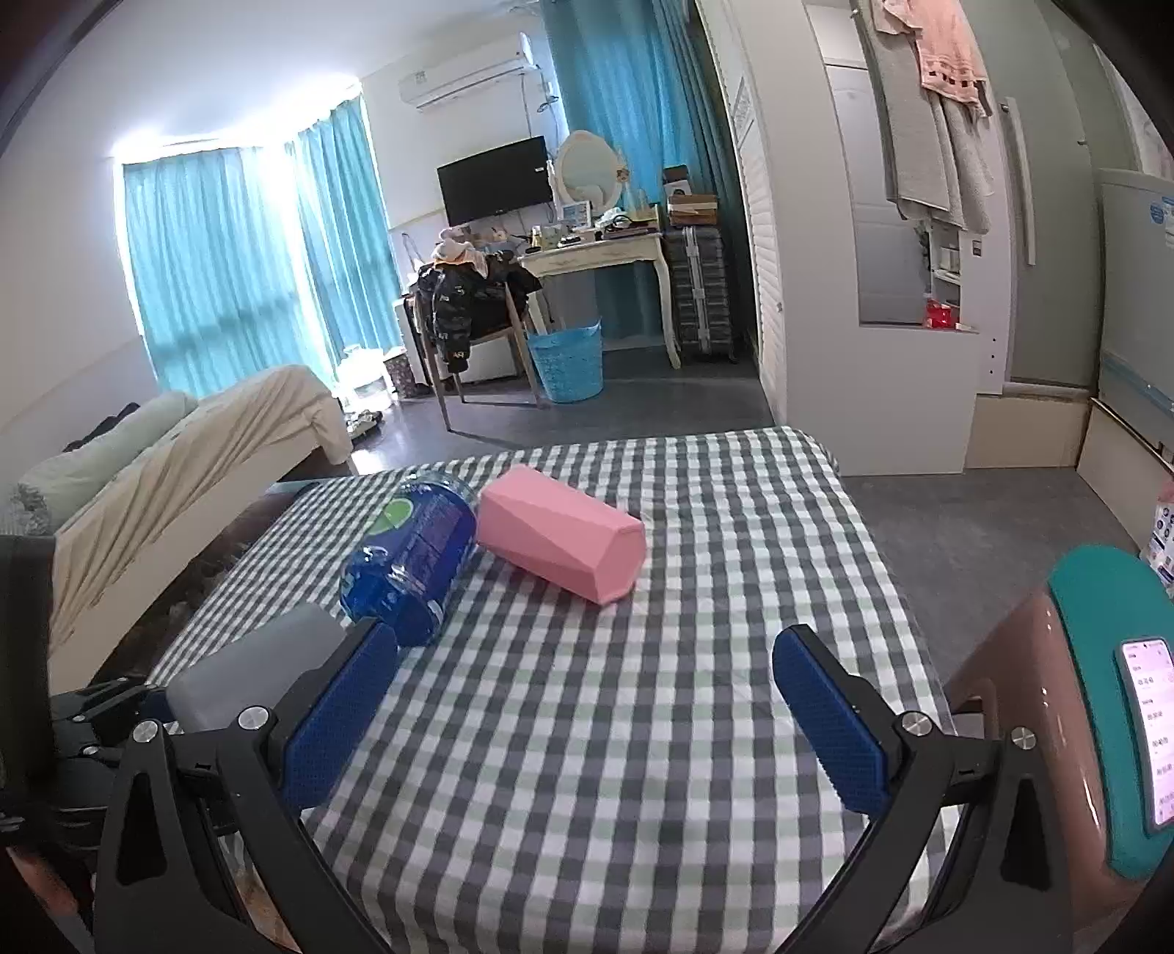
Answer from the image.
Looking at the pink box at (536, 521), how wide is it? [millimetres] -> roughly 56 millimetres
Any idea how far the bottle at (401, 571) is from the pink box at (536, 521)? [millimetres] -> Just about 82 millimetres.
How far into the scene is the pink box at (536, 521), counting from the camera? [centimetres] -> Somewhere near 26.2 centimetres.
